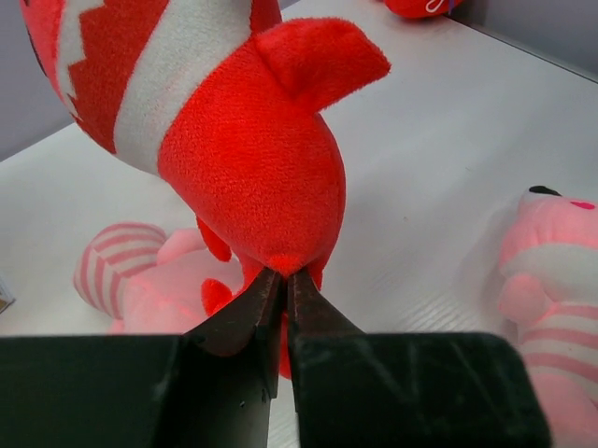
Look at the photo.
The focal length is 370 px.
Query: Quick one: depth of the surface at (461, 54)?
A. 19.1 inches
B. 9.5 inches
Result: A
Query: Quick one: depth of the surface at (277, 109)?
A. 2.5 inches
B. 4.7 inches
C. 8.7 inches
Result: B
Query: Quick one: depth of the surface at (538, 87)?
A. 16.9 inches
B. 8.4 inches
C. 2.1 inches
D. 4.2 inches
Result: A
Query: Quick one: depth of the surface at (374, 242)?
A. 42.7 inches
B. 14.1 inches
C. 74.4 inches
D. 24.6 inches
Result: B
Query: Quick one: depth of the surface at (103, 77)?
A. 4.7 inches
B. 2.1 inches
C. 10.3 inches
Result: A
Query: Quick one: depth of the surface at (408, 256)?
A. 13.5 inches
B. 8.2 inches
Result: A
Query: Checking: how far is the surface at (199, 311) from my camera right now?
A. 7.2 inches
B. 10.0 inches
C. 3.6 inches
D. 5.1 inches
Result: C
